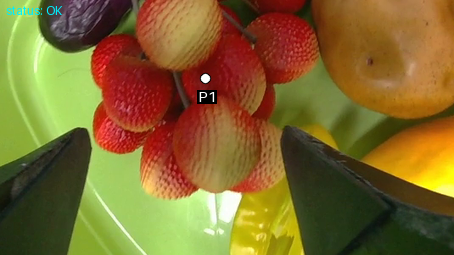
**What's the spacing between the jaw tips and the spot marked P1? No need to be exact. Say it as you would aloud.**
Three centimetres.

